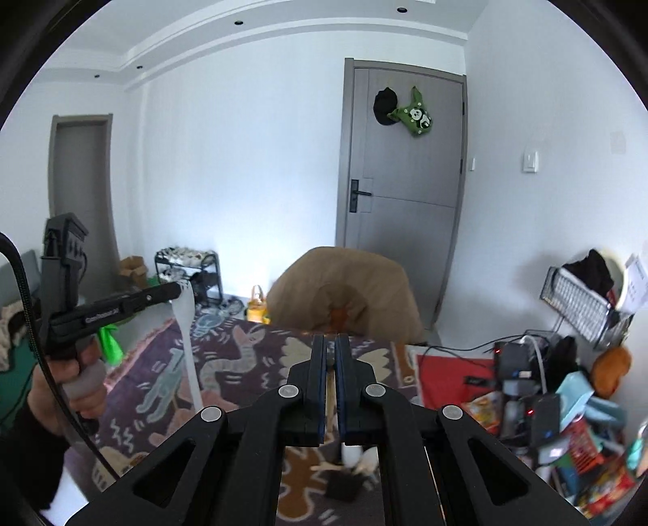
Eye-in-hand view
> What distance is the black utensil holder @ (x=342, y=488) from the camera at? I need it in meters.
0.27 meters
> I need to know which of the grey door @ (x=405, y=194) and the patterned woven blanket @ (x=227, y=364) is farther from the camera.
The grey door
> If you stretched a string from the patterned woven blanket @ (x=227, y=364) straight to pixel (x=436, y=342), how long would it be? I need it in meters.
1.54 meters
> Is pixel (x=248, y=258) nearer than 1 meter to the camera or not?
No
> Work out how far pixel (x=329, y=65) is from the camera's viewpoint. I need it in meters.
1.23 meters
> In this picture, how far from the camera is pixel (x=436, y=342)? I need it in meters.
1.64 meters
